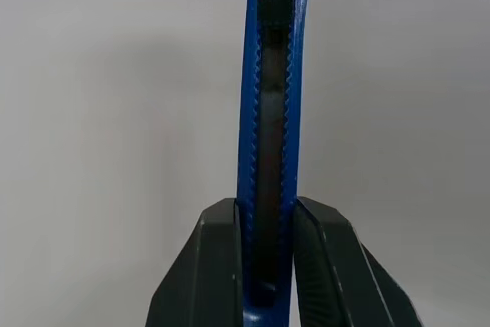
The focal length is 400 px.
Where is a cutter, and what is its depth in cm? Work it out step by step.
Position in the image: (271, 97)
Edge pixels: (239, 143), (298, 147)
Size in pixels = √((298 − 239)² + (147 − 143)²) = 59 px
Real size ≈ 1.4 cm
Depth = focal length × real size / size in pixels = 400 × 1.4 / 59 = 9.5 cm
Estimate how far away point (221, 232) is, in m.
0.075
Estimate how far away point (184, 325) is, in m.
0.060
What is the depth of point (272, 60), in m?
0.092
